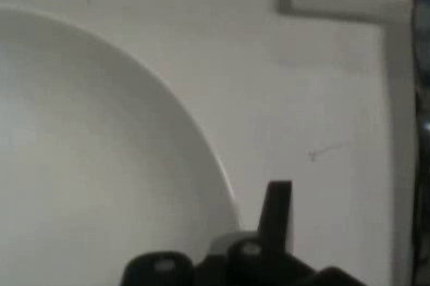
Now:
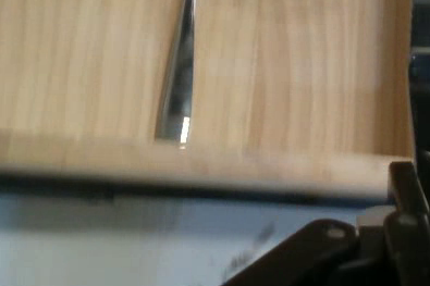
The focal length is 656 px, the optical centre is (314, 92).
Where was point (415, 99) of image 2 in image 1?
moved
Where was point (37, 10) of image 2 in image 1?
out of view
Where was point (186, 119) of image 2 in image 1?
out of view
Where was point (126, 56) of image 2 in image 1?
out of view
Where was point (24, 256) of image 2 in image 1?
out of view
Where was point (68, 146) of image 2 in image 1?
out of view
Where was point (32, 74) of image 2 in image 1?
out of view
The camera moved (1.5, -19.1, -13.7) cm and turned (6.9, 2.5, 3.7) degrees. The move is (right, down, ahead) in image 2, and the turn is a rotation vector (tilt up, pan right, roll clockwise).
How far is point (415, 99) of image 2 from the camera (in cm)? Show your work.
Match in image 1: it moved, so can't triangulate
Estimated depth ≈ 17.6 cm
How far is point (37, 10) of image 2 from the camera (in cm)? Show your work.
Match in image 1: out of view, so can't triangulate
Estimated depth ≈ 42.2 cm
